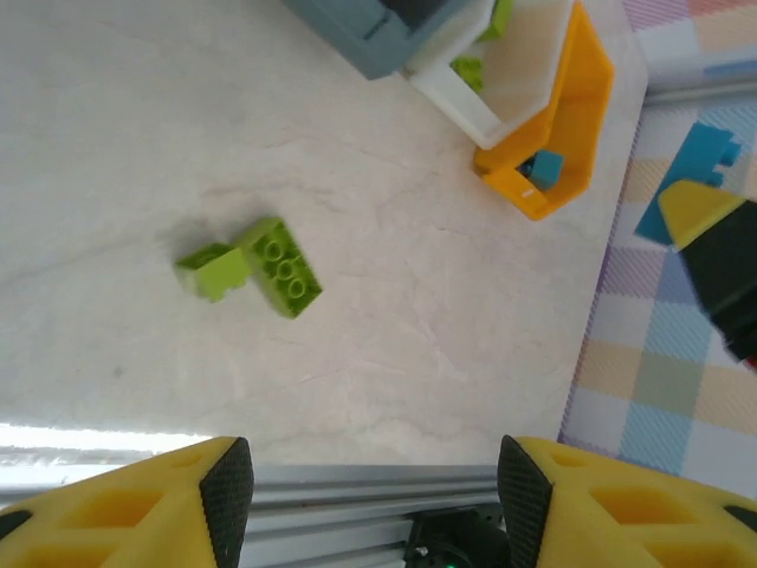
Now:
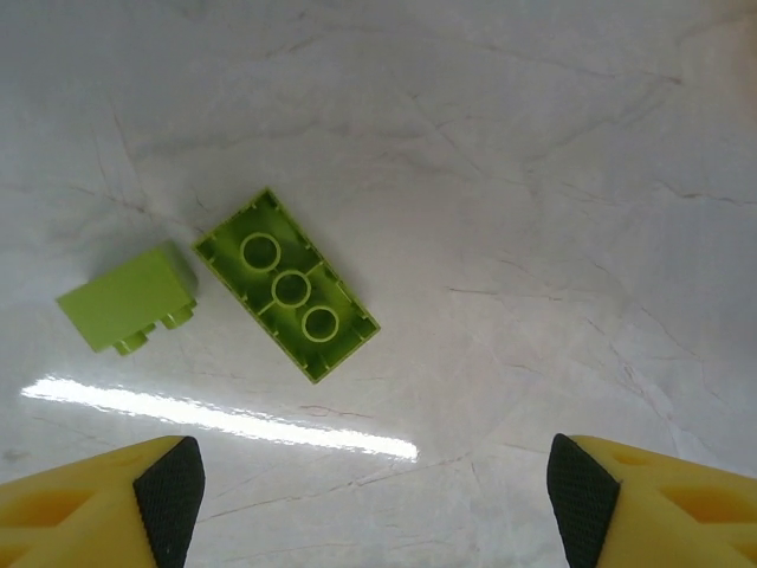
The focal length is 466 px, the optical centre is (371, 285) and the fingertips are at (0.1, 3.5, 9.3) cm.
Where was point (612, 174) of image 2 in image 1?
[411, 216]
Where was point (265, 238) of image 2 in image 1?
[276, 243]
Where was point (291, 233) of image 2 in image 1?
[287, 241]
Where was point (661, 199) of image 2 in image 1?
[431, 230]
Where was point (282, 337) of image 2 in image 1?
[281, 294]
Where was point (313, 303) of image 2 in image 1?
[294, 277]
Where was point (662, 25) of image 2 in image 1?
[431, 147]
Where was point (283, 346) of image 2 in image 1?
[283, 298]
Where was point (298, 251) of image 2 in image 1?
[289, 251]
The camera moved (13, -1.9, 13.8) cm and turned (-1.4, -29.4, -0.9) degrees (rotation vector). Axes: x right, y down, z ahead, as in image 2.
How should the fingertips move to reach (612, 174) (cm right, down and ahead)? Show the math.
In image 1: (411, 216)
Lens distortion: small
With the camera's turn undone = (411, 216) rotated by (1.4, 29.4, 0.9) degrees = (691, 191)
Shift in x = 691 - 612 = 79 px
Pixels from centre = 691 - 371 = 320 px
Depth = (focal length · move right - pixels from centre · move ahead) / shift = (466 · 13 - 320 · 13.8) / 79 = (6058 - 4416) / 79 = 1642 / 79 = 20.8 cm
Right of the camera = (x - centre x) · depth / focal length = (612 - 371) · 20.8 / 466 = 10.8 cm
Down from the camera = (y - centre y) · depth / focal length = (174 - 285) · 20.8 / 466 = -5.0 cm
From the fingertips = (right, down, depth) - fingertips = (10.8, -5.0, 20.8) - (0.1, 3.5, 9.3) = (10.7, -8.5, 11.5) cm
Would closing now pinch that exact spot? no
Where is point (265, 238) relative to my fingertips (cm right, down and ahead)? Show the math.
In image 1: (276, 243)
Lens distortion: small
With the camera's turn undone = (276, 243) rotated by (1.4, 29.4, 0.9) degrees = (522, 230)
Shift in x = 522 - 265 = 257 px
Pixels from centre = 522 - 371 = 151 px
Depth = (focal length · move right - pixels from centre · move ahead) / shift = (466 · 13 - 151 · 13.8) / 257 = (6058 - 2083.8) / 257 = 3974.2 / 257 = 15.5 cm
Right of the camera = (x - centre x) · depth / focal length = (265 - 371) · 15.5 / 466 = -3.5 cm
Down from the camera = (y - centre y) · depth / focal length = (238 - 285) · 15.5 / 466 = -1.6 cm
From the fingertips = (right, down, depth) - fingertips = (-3.5, -1.6, 15.5) - (0.1, 3.5, 9.3) = (-3.6, -5.1, 6.2) cm
Would closing now pinch that exact spot? no
